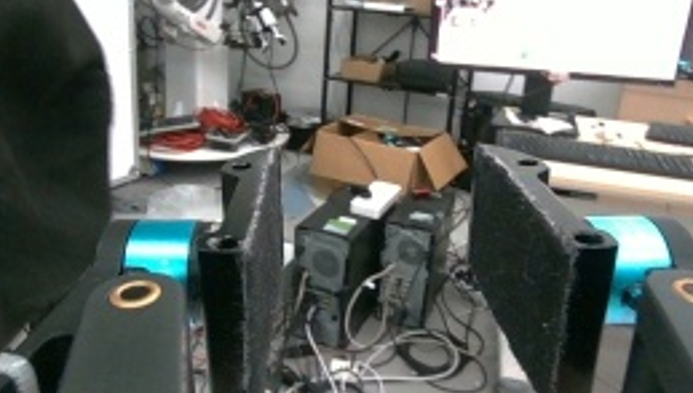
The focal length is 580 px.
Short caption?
Open gripper in a cluttered lab
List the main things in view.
gripper jaws, computer towers, cables, cardboard box, shelves, screen
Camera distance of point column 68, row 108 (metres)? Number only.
0.28
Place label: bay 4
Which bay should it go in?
It should go in bay 4.
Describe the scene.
Two black gripper jaws with bright blue parts frame a cluttered workspace. Between them, dark computer towers sit among tangled cables, with an open cardboard box behind. Shelving, a large screen and a table with red cables are in the background.
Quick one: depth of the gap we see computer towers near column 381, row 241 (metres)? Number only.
1.69
